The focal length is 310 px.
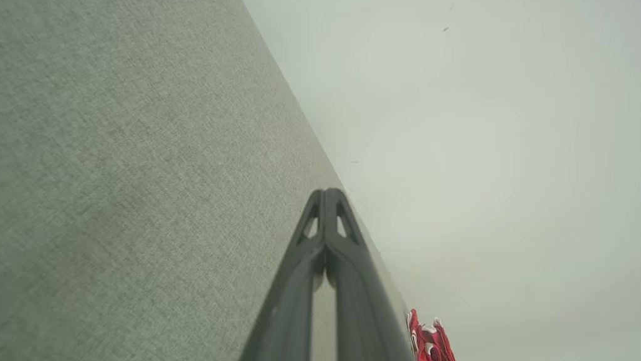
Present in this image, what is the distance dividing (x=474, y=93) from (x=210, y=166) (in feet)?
1.755

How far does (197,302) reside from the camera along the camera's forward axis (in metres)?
0.188

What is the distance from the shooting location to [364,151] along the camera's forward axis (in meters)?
0.651

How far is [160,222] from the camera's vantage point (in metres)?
0.184

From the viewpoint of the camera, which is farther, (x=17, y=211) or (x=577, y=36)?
(x=577, y=36)

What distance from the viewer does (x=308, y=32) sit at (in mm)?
542

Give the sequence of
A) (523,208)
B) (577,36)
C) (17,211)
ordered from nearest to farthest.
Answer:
(17,211) → (577,36) → (523,208)

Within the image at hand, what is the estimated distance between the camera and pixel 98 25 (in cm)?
18.9

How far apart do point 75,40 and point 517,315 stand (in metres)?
1.113

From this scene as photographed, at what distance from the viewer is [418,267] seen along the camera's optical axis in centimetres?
80.7

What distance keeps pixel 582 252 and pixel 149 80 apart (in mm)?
994

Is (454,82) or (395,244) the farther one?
(395,244)

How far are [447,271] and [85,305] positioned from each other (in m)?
0.835

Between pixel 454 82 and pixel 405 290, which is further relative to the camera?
pixel 405 290

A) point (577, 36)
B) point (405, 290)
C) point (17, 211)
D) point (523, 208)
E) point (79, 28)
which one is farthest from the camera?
point (405, 290)

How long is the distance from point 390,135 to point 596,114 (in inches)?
16.11

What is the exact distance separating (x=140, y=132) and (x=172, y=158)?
2.7 centimetres

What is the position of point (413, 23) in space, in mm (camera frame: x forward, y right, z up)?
(529, 163, 274)

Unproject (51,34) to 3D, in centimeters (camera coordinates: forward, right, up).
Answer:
(15.6, -14.3, 7.8)

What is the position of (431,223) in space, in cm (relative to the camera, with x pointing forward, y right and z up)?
(73.4, 27.2, -10.5)

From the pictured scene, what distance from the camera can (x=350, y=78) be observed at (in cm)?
57.8

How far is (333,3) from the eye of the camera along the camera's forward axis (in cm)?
51.9

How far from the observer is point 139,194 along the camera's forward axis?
0.581ft
